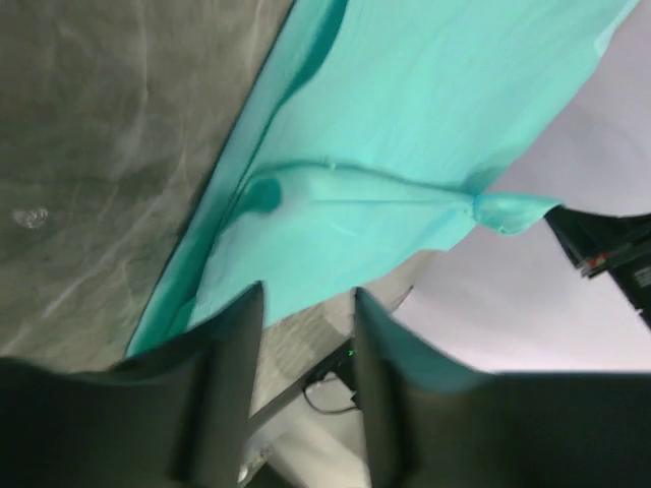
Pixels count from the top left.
**Question:** Checking: how far is point (436, 304) from my camera right now? Measure in inches. Number only.
**Answer:** 37.2

**Question:** Depth of point (556, 41) from the viewer? Measure in inches. Number only.
**Answer:** 13.4

**Question:** Estimate depth: point (230, 388). Measure in inches. Number only.
**Answer:** 3.7

